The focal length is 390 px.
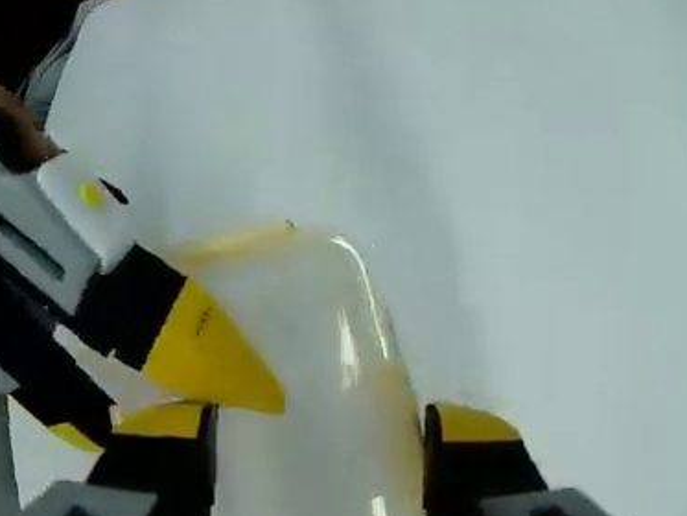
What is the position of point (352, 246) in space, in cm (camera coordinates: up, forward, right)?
(0.7, 21.8, 0.5)

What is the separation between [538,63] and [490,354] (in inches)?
8.53

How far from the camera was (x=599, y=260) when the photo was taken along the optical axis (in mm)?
195

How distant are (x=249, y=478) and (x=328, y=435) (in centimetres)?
5.1

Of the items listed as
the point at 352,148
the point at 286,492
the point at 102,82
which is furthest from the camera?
the point at 102,82

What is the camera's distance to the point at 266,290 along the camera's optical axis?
0.216 meters

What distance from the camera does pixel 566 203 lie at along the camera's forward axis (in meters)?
0.209

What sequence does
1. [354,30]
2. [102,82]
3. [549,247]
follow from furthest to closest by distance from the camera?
1. [102,82]
2. [354,30]
3. [549,247]

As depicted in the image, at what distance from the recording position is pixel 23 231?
7.1cm

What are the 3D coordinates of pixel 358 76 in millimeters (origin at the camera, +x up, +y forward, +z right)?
(130, 258, 12)

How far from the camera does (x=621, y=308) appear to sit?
0.184m

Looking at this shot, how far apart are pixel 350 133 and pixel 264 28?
0.149 meters

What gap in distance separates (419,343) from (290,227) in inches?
3.90

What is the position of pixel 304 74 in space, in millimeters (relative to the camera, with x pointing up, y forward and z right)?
(136, 265, -28)

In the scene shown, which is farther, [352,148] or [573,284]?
[352,148]

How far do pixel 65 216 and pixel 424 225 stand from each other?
0.181 meters

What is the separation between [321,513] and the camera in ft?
0.568

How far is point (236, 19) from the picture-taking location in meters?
0.303

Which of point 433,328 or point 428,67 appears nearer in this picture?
point 433,328

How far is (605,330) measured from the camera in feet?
0.598

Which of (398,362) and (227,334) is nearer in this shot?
(227,334)

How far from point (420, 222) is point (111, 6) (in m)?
0.499

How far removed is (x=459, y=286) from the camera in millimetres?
203
